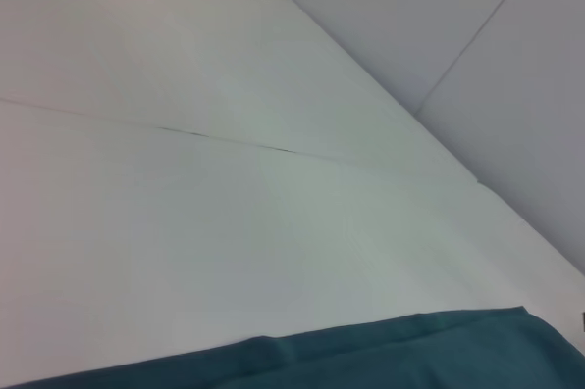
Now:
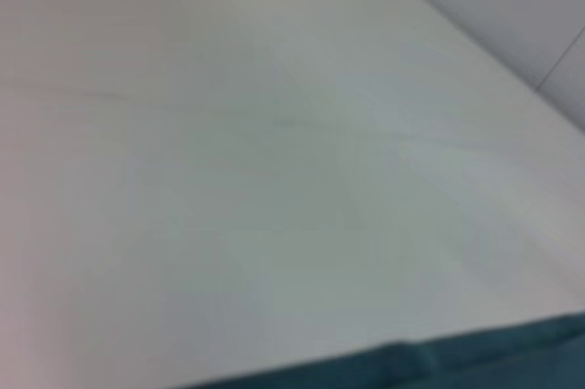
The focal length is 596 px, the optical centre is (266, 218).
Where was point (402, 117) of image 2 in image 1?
[287, 131]
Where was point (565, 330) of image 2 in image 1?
[415, 328]
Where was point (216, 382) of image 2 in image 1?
[74, 372]
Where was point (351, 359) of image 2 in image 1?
[212, 351]
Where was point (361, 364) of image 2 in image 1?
[221, 355]
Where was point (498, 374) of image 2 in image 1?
[348, 366]
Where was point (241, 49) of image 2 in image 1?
[132, 56]
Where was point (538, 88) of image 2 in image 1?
[418, 112]
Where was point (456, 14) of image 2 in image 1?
[349, 38]
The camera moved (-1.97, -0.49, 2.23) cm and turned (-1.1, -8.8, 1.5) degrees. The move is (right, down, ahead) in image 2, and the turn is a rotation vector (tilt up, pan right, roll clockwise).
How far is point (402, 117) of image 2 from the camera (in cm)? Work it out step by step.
In image 1: (287, 131)
Lens distortion: small
Without the rotation = (287, 131) rotated by (1.1, 8.8, -1.5) degrees = (378, 116)
Disparity in x = 378 - 402 = -24 px
Pixels from centre = 378 - 266 = 112 px
Depth = (focal length * move right - pixels from centre * move ahead) / disparity = (596 * (-1.97) - 112 * 2.23) / (-24) = (-1174.12 - 249.76) / (-24) = -1423.88 / (-24) = 59.3 cm
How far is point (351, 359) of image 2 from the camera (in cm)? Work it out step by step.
In image 1: (212, 351)
Lens distortion: small
Without the rotation = (212, 351) rotated by (1.1, 8.8, -1.5) degrees = (307, 339)
Disparity in x = 307 - 351 = -44 px
Pixels from centre = 307 - 266 = 41 px
Depth = (focal length * move right - pixels from centre * move ahead) / disparity = (596 * (-1.97) - 41 * 2.23) / (-44) = (-1174.12 - 91.43) / (-44) = -1265.55 / (-44) = 28.8 cm
